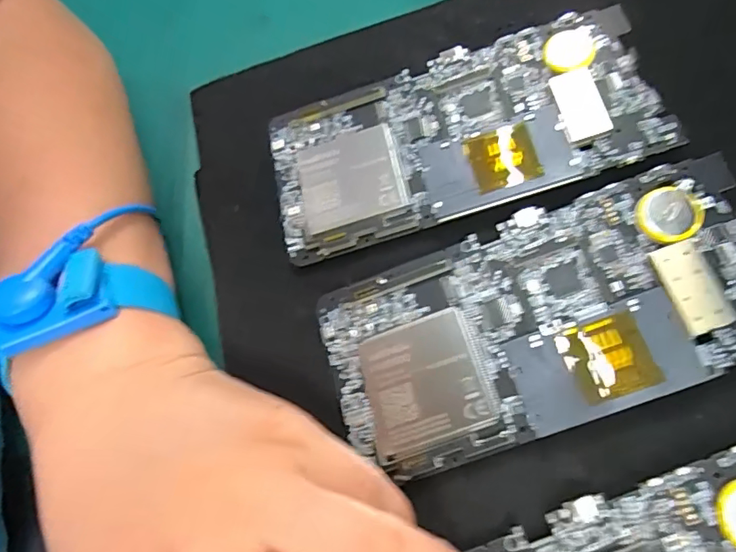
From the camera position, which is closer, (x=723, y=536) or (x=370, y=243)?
(x=723, y=536)

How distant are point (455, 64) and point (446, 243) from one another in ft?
0.257

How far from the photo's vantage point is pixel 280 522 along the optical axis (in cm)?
13.9

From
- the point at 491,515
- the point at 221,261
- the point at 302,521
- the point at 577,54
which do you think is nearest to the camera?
the point at 302,521

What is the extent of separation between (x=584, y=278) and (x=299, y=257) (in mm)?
110

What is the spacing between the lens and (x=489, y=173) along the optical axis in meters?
0.188

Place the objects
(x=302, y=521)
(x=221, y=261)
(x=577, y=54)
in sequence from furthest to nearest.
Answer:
(x=221, y=261), (x=577, y=54), (x=302, y=521)

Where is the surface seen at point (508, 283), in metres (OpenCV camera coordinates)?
(0.051, 0.002, 0.179)

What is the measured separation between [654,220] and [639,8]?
11.5 centimetres

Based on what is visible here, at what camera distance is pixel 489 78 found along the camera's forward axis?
0.657ft

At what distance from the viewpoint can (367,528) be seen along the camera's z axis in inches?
5.39

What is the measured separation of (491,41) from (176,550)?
20.7 cm

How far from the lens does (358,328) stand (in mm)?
192

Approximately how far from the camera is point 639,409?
0.158m

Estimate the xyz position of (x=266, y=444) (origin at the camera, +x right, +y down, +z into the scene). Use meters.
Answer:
(-0.028, 0.048, 0.153)

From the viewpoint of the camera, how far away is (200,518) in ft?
0.459

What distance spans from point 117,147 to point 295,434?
0.531ft

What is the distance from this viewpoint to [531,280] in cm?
17.7

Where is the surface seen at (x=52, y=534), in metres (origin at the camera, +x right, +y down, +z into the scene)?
(-0.091, 0.075, 0.164)

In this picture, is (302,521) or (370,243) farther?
(370,243)

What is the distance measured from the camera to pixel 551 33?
0.646ft

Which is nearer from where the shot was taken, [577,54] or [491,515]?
[491,515]

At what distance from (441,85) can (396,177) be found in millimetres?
45
